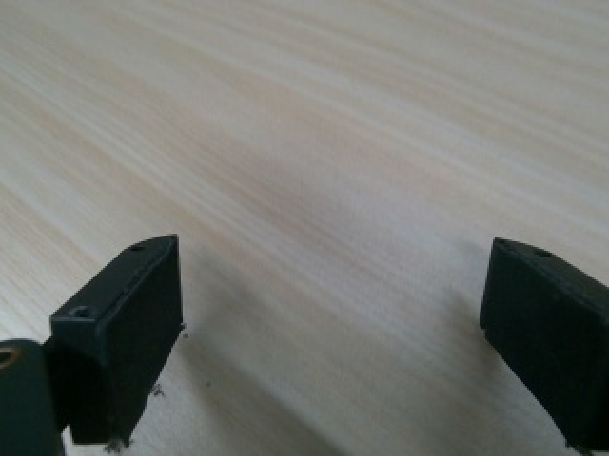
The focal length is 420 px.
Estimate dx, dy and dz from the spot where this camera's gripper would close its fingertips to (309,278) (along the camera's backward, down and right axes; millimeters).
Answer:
(-3, 8, -4)

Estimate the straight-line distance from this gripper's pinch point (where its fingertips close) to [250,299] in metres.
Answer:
0.024

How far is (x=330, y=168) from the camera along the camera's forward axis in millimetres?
132

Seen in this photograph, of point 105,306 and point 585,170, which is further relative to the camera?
point 585,170

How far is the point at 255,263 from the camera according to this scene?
4.66 inches

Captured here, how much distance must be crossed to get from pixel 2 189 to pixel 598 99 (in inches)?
7.89

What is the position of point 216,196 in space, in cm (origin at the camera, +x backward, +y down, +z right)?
(-12.8, -1.0, -2.8)

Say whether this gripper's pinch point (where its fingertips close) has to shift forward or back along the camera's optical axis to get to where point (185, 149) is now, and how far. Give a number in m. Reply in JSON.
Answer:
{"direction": "forward", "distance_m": 0.024}

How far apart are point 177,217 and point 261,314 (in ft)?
0.132

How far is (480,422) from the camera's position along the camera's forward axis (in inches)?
3.91

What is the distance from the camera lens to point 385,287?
114 millimetres

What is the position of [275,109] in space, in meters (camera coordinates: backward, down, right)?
(-0.143, -0.041, -0.010)

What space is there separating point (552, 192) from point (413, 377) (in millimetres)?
71

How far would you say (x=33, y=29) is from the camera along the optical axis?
0.167m

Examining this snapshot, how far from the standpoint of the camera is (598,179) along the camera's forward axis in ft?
0.418

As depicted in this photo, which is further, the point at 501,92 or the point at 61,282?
the point at 501,92

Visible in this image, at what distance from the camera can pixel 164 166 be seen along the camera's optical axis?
134 mm

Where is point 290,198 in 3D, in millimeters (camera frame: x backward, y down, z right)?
(-127, -9, -5)

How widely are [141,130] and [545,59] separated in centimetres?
14.5

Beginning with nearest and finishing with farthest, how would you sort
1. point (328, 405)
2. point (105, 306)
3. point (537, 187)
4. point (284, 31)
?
point (105, 306) < point (328, 405) < point (537, 187) < point (284, 31)

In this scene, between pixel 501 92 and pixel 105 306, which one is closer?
pixel 105 306

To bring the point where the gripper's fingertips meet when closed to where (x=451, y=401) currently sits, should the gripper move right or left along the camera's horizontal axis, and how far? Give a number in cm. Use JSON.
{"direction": "right", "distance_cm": 3.1}

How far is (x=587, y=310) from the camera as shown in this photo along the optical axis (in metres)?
0.064

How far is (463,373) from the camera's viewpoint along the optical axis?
4.10 inches

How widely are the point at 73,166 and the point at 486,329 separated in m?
0.135

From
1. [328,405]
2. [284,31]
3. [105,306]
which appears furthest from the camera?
[284,31]

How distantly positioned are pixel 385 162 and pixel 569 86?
72 mm
